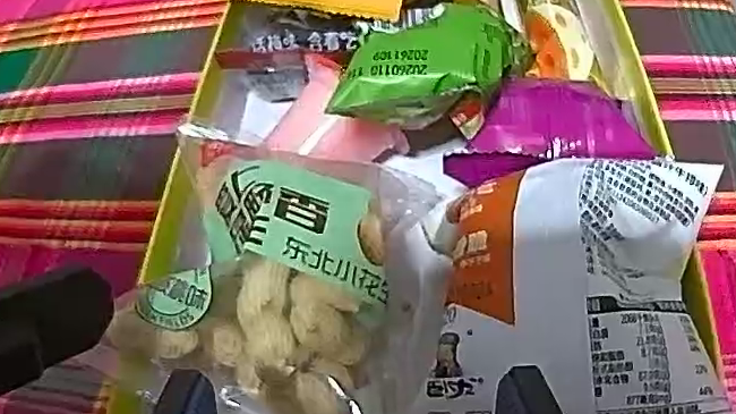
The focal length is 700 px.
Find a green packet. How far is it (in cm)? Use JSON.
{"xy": [401, 79], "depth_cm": 19.4}
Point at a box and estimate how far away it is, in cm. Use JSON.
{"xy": [225, 104], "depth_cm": 26.2}
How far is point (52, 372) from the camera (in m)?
0.218
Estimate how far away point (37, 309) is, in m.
0.124
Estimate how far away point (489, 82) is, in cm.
19.9
